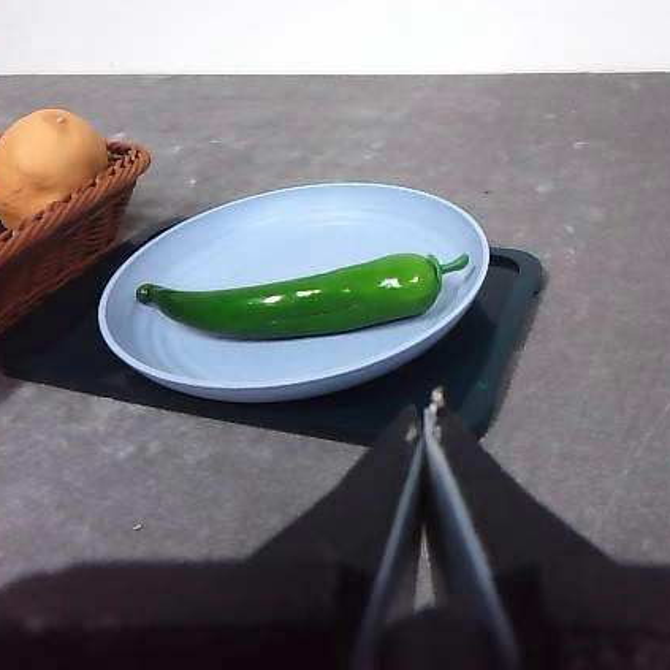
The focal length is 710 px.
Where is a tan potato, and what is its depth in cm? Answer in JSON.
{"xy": [46, 160], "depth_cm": 39.4}
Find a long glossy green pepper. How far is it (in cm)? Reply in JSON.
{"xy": [303, 298], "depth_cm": 34.3}
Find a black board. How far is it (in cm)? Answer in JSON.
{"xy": [501, 336], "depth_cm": 34.8}
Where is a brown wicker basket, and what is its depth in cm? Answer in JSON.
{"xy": [0, 281], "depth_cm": 36.4}
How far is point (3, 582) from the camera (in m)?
0.258
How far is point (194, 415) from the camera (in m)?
0.326
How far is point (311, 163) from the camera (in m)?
0.571
